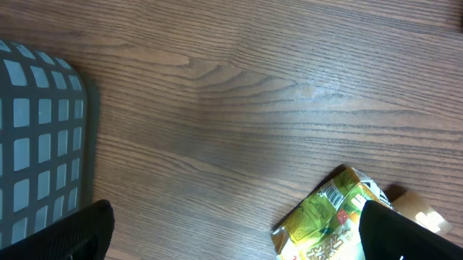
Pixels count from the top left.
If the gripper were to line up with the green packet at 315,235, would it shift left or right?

right

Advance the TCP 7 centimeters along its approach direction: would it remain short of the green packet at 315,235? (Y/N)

Y

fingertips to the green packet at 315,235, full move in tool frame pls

9.2 centimeters to the right, 14.5 centimeters down, 11.0 centimeters forward

